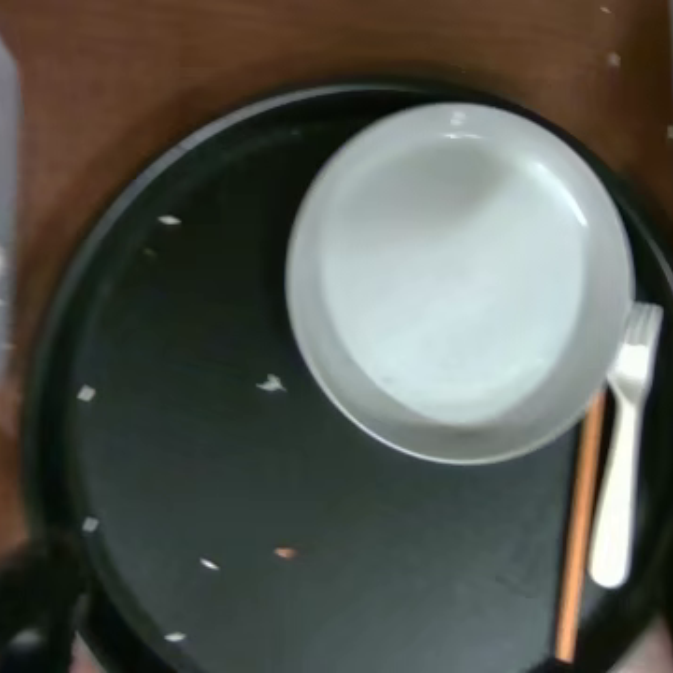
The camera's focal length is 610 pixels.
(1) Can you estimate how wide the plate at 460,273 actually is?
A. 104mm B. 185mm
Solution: B.
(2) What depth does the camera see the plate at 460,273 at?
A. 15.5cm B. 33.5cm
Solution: B.
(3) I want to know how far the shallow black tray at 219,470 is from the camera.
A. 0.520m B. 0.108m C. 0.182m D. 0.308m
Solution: D.
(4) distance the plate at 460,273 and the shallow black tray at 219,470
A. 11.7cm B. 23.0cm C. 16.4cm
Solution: C.
